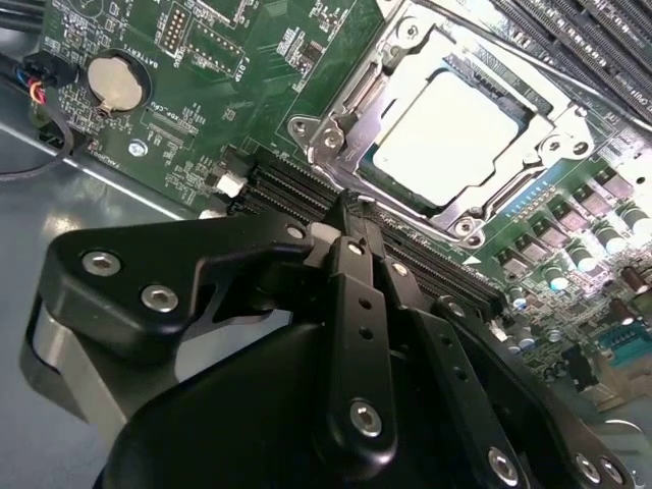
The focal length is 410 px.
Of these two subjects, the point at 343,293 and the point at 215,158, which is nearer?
the point at 343,293

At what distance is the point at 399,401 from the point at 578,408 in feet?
0.65

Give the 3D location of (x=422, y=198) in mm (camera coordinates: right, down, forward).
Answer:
(41, -19, 170)

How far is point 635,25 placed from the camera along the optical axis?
0.421ft

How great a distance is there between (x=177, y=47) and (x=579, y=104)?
0.15 meters

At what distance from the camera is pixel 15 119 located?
164 millimetres

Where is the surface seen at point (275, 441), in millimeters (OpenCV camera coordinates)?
(-7, 30, 60)

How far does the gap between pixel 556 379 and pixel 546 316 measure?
5.2cm

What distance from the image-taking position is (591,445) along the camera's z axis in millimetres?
83

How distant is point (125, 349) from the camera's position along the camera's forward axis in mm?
67

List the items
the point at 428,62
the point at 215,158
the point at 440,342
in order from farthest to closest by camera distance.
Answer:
the point at 215,158 → the point at 428,62 → the point at 440,342

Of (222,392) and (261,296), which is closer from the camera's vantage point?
(222,392)

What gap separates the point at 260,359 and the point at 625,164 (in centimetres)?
16.4

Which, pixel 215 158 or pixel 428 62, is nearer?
pixel 428 62

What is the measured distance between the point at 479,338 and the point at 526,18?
0.338 feet

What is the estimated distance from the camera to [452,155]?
0.15 metres

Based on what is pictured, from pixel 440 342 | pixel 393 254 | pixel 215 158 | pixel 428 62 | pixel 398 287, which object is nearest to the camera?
pixel 440 342

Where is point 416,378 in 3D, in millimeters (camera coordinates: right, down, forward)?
(20, 29, 87)

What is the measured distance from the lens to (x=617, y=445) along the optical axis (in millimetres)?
185

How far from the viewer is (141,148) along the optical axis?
0.17 metres

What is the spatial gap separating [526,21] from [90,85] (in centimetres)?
15.4

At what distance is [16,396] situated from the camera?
0.687 feet

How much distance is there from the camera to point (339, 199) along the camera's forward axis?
15.1 centimetres
